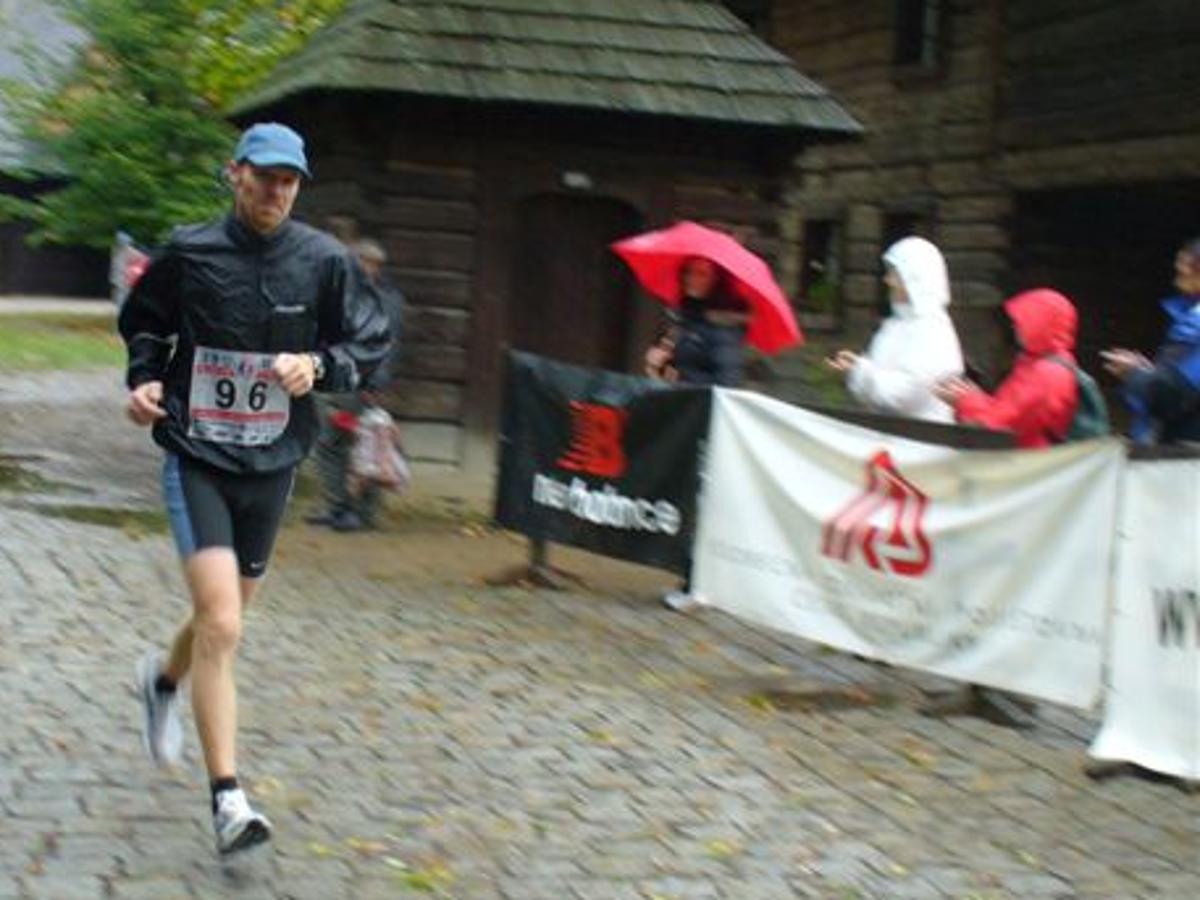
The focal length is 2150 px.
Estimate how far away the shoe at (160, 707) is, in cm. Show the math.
Edge pixels: (152, 660), (170, 768)
Real span across the view ≈ 28.6 cm
Span in the image = √((170 - 152)² + (768 - 660)²) = 109 px
Distance from the camera = focal length · real span / span in the image = 2150 · 28.6 / 109 = 564.1 cm
